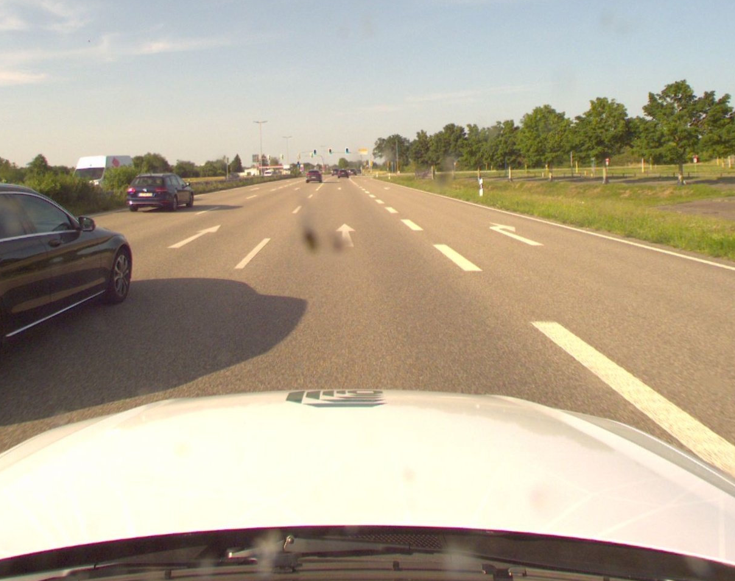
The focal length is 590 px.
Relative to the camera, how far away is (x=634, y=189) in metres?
51.1

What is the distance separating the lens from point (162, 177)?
21137mm

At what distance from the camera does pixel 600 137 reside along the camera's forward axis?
52579mm

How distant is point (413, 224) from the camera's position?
1595cm

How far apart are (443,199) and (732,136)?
23.1 meters

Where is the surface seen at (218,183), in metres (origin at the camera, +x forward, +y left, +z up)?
(45.47, 12.01, 8.24)

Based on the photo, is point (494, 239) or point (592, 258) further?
point (494, 239)

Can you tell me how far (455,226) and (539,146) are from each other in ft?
168

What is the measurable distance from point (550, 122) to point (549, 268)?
196 feet

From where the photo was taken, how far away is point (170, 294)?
24.1ft

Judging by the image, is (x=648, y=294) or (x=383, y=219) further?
(x=383, y=219)

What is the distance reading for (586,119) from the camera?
5515 centimetres

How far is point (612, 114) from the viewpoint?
53.1 meters

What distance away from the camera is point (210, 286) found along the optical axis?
7737 millimetres

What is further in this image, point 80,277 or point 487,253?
point 487,253

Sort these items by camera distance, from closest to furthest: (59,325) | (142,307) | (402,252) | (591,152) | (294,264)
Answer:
(59,325)
(142,307)
(294,264)
(402,252)
(591,152)

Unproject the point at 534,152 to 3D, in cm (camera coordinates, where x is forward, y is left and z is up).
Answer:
(6323, -1766, 1461)

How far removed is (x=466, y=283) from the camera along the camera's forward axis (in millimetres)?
7996

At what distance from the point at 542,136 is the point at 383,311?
60.9 meters

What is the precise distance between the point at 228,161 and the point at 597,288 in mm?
54357

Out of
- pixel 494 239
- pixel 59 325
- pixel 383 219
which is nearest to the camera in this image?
pixel 59 325

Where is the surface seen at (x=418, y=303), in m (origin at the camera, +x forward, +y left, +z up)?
(6.81, -0.52, -0.12)

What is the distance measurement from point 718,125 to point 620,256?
138 ft
